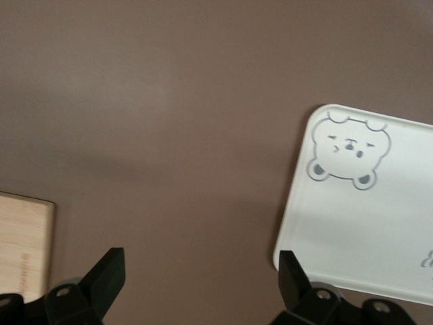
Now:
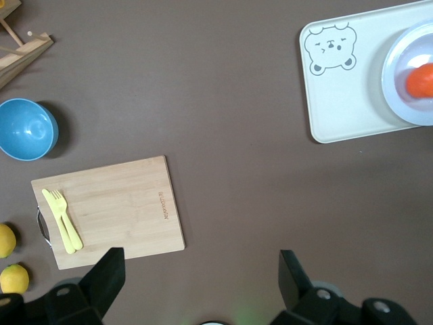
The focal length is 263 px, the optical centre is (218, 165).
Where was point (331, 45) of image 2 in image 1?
[349, 146]
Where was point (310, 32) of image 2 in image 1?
[328, 117]
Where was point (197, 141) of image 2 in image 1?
[107, 203]
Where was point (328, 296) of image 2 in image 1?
on the gripper
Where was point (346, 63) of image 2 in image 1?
[360, 179]
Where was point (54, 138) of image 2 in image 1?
out of view
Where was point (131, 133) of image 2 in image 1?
[14, 153]
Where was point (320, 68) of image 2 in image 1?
[322, 171]
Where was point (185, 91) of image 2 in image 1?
[115, 125]
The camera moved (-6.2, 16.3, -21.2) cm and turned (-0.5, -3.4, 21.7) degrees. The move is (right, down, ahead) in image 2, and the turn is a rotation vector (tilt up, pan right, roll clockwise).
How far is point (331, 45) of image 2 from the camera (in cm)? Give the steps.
Match in image 1: (349, 146)
Lens distortion: small
Corrected for the turn = (349, 146) rotated by (0.5, 3.4, -21.7) degrees = (351, 92)
Disparity in y = 92 − 45 = 47 px
Pixels from centre = 92 − 165 = -73 px
Depth = (focal length × move down − pixels from centre × move ahead) ÷ disparity = (263 × 16.3 − (-73) × (-21.2)) ÷ 47 = (4286.9 − 1547.6) ÷ 47 = 2739.3 ÷ 47 = 58.3 cm
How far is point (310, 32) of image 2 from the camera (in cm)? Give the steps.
Match in image 1: (328, 117)
Lens distortion: small
Corrected for the turn = (328, 117) rotated by (0.5, 3.4, -21.7) degrees = (320, 72)
Disparity in y = 72 − 32 = 40 px
Pixels from centre = 72 − 165 = -93 px
Depth = (focal length × move down − pixels from centre × move ahead) ÷ disparity = (263 × 16.3 − (-93) × (-21.2)) ÷ 40 = (4286.9 − 1971.6) ÷ 40 = 2315.3 ÷ 40 = 57.9 cm
